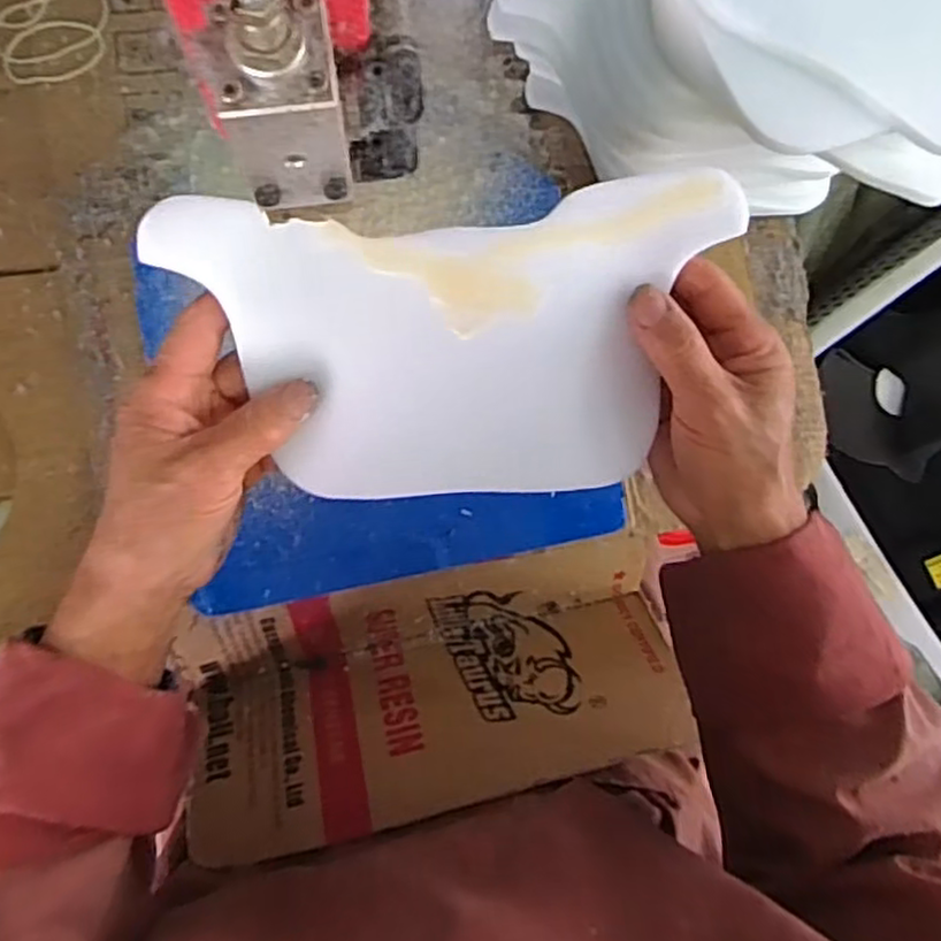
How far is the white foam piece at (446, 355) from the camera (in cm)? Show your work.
Edge pixels: (138, 260), (746, 230)
Actual size: about 27.1 cm
Size in pixels = sqrt((746 - 138)^2 + (260 - 230)^2) = 609 px
Focal length: about 770 px
Depth = focal length * actual size / size in pixels = 770 * 27.1 / 609 = 34.3 cm
